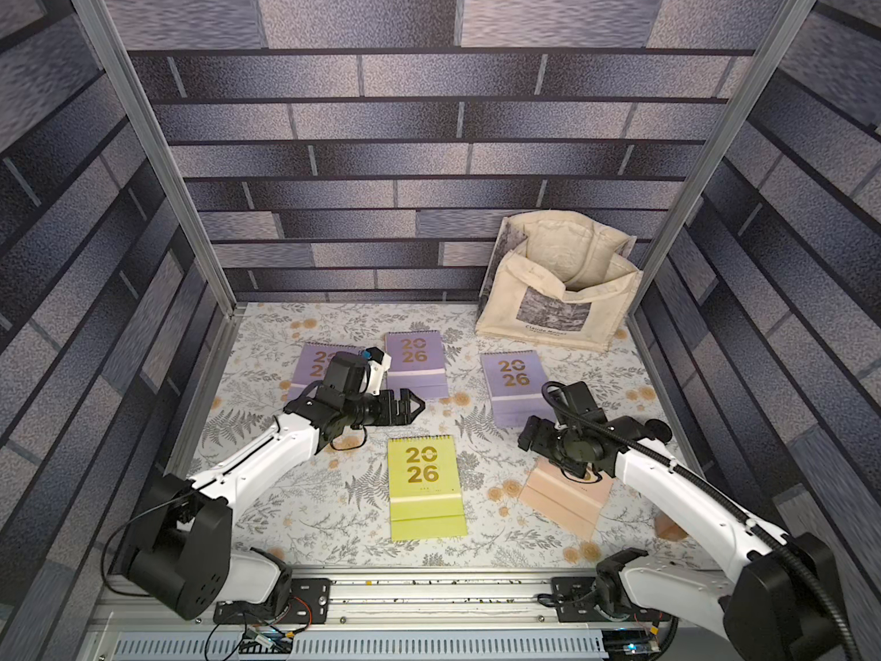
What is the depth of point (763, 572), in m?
0.40
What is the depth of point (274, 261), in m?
1.16
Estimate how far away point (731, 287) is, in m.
0.87
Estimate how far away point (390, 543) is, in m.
0.82
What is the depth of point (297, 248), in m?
1.12
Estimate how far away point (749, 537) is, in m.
0.44
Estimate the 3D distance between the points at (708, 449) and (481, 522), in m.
0.55
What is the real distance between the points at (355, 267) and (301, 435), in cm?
68.8
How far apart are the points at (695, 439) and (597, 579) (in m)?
0.50
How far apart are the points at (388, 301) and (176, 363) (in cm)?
59.6
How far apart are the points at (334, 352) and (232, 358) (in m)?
0.28
